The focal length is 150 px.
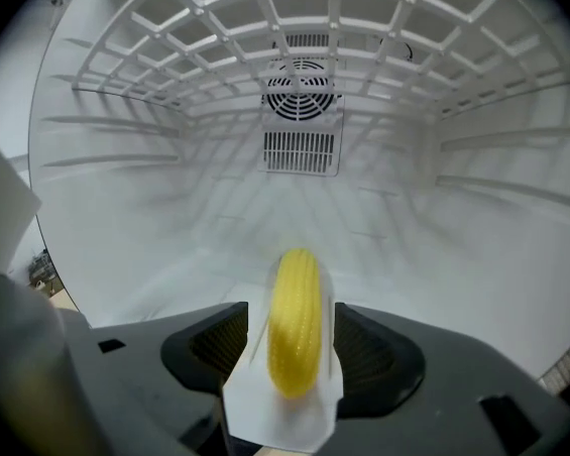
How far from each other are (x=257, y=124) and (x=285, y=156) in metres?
0.06

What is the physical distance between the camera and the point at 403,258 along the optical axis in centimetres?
17.4

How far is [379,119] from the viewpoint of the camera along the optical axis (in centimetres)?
13.8

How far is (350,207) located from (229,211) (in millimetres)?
166

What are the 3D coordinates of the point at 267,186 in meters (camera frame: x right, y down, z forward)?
(-0.022, -0.054, 0.193)

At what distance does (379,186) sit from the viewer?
0.539 feet

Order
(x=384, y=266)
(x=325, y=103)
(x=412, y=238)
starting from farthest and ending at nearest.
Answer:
(x=384, y=266), (x=412, y=238), (x=325, y=103)

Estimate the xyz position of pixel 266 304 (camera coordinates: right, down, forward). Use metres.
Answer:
(-0.022, 0.091, 0.170)

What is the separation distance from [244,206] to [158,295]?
0.17 meters

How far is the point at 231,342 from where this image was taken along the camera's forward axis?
7.1cm

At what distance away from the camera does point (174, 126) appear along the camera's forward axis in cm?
16.2

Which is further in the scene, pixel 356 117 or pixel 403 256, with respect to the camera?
pixel 403 256

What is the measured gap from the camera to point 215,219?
223 millimetres

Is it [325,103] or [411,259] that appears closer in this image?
[325,103]

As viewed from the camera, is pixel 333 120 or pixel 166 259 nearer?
pixel 333 120

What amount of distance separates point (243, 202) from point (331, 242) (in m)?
0.13

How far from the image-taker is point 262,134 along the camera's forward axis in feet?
0.57

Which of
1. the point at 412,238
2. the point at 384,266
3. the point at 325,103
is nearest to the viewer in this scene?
the point at 325,103

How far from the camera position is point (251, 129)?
173mm

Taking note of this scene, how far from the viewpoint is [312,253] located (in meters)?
0.21

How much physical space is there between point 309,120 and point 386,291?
24.5 centimetres

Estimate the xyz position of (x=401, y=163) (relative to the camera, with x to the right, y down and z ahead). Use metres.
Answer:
(0.140, -0.078, 0.149)

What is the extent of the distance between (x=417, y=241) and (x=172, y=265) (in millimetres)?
346
